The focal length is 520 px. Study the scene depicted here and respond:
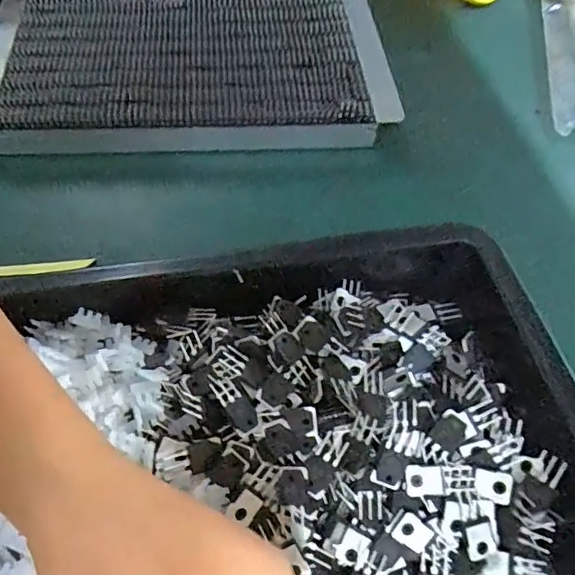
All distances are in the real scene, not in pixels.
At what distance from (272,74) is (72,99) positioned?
180mm

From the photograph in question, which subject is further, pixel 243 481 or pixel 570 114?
pixel 570 114

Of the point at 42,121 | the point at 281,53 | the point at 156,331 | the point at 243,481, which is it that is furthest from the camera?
the point at 281,53

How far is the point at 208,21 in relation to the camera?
1.784 feet

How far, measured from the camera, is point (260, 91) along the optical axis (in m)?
0.48

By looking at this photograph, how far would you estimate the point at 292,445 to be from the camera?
0.907 ft

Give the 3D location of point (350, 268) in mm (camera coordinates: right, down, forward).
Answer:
(37, -11, 332)

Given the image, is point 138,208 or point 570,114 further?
point 570,114

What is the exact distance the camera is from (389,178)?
484 mm

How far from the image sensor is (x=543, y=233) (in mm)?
455

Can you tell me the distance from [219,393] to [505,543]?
168 millimetres

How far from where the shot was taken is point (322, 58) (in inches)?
20.59

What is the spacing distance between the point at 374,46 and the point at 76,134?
0.999 ft

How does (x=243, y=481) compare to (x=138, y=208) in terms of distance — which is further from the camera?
(x=138, y=208)

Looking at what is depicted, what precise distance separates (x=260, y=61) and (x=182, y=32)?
0.09 m

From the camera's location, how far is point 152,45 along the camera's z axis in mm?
507

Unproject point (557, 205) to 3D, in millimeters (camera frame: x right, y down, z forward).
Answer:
(225, -67, 473)

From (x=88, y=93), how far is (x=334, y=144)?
21.7cm

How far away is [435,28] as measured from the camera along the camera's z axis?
2.088 feet

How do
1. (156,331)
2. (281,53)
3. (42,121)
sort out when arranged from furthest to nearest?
(281,53) → (42,121) → (156,331)

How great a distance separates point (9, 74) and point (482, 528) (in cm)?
50.9

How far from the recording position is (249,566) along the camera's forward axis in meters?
0.16

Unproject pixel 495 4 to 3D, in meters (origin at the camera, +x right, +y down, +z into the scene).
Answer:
(0.241, -0.330, 0.675)
